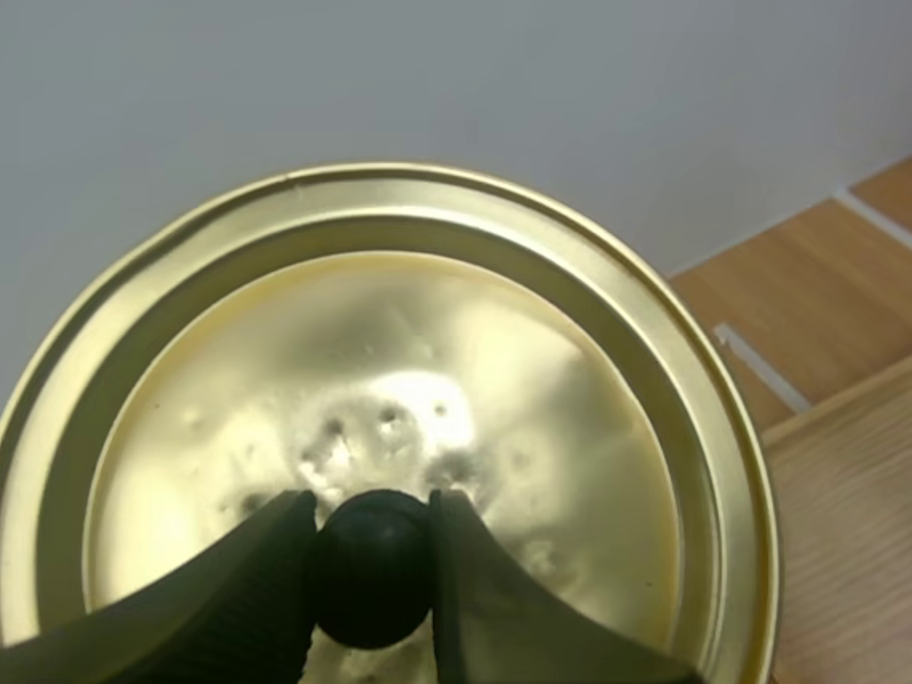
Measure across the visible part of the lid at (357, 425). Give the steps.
Real size ≈ 16.2 cm
Edges: (17, 388), (764, 470)
Size in pixels = √((764 - 17)² + (470 - 388)²) = 751 px
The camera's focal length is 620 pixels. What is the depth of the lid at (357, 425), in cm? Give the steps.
Depth = focal length × real size / size in pixels = 620 × 16.2 / 751 = 13.4 cm
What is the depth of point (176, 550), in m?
0.139
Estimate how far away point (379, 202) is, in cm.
14.2
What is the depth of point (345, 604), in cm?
11.2
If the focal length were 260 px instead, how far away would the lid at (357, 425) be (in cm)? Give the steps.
Depth = focal length × real size / size in pixels = 260 × 16.2 / 751 = 5.6 cm
